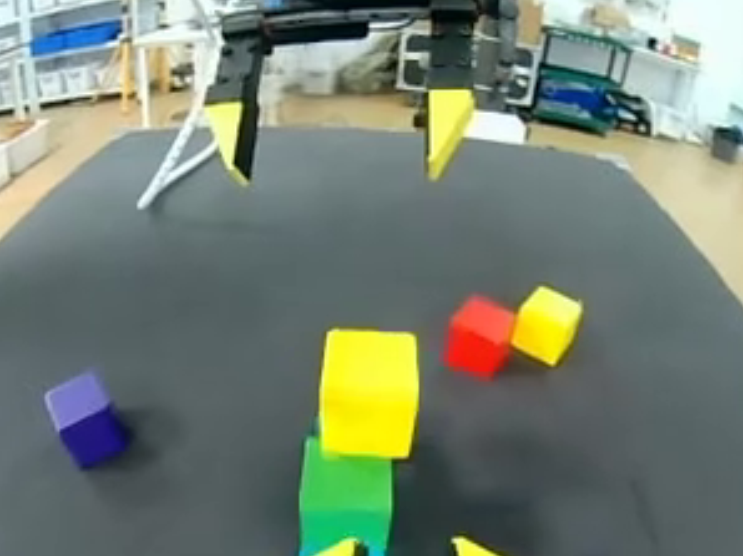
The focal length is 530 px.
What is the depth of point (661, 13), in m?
3.442
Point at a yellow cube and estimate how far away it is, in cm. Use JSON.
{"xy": [372, 365], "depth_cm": 16.4}
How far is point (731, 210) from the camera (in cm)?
281.7
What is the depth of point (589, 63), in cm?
358.6
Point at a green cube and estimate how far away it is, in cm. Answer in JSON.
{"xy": [345, 489], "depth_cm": 16.2}
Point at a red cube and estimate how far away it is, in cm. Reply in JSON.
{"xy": [484, 327], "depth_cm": 28.9}
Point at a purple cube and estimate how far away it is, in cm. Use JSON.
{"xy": [86, 420], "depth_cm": 20.4}
